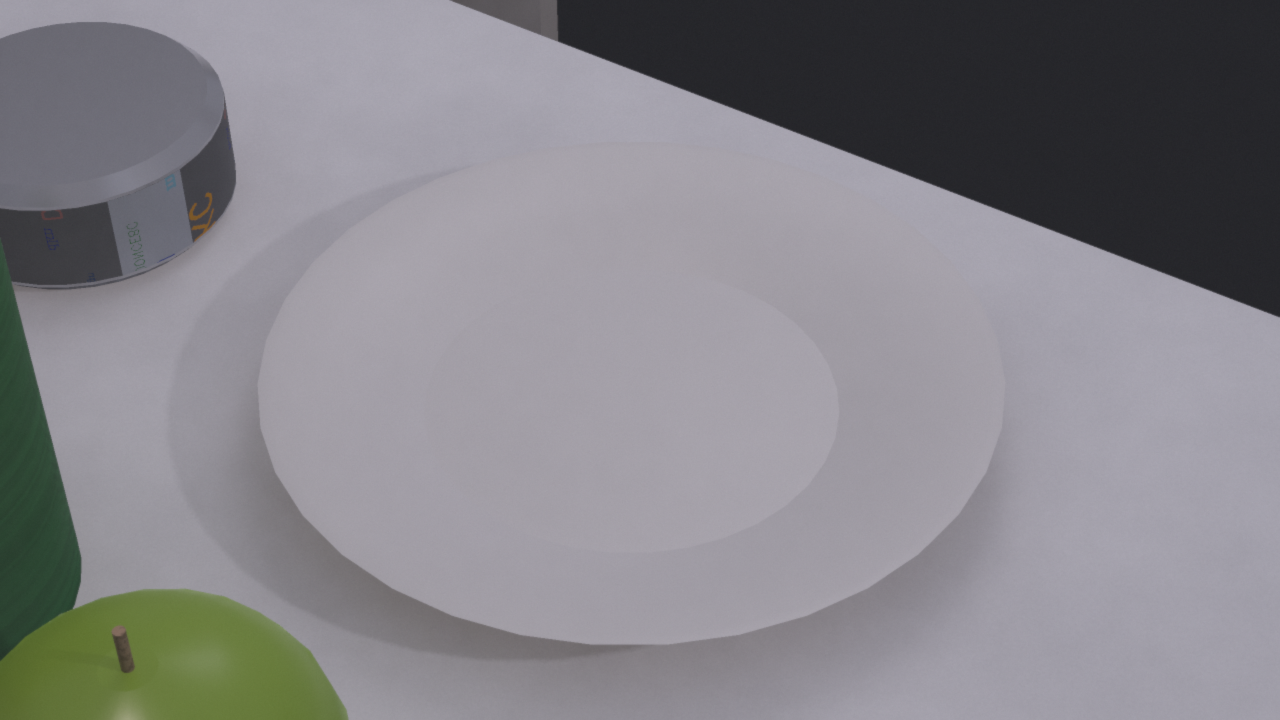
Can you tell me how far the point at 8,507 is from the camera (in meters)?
0.460

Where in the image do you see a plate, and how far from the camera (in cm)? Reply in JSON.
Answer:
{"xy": [631, 393], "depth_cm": 54.8}

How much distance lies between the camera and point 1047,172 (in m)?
1.739

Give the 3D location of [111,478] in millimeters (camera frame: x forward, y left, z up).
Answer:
(531, 129, -29)

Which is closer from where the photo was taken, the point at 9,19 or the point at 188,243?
the point at 188,243

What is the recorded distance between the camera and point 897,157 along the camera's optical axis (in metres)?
1.755

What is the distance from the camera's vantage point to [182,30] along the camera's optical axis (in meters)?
0.678

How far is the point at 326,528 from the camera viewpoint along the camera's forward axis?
1.622 feet

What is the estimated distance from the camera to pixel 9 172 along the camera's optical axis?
1.856 feet

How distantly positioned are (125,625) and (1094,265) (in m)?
0.298

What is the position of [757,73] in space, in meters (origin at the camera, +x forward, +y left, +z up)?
(1.844, -0.100, 0.243)

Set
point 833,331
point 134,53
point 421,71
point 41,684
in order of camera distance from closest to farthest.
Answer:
point 41,684, point 833,331, point 134,53, point 421,71

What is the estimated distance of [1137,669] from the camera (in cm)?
48.6

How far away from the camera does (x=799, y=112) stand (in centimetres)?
180.1

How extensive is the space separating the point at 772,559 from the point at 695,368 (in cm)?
7.5

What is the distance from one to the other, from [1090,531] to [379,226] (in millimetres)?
202

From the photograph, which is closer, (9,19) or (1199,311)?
(1199,311)

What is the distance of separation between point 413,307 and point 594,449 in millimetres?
67
